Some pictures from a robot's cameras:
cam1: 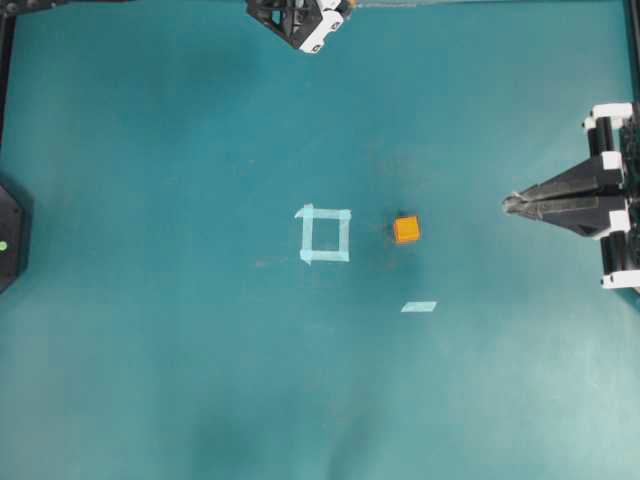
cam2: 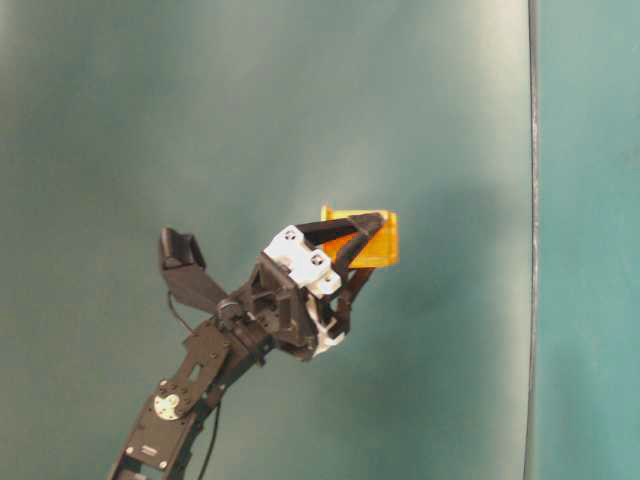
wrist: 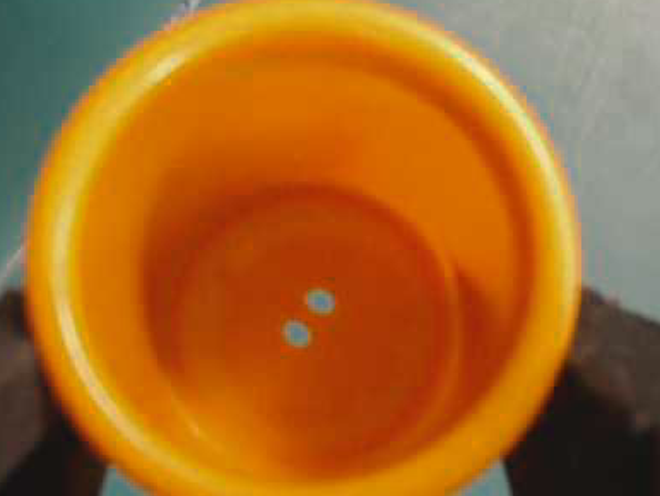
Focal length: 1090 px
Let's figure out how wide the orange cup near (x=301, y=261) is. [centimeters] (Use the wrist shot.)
Looks like 6 centimeters.
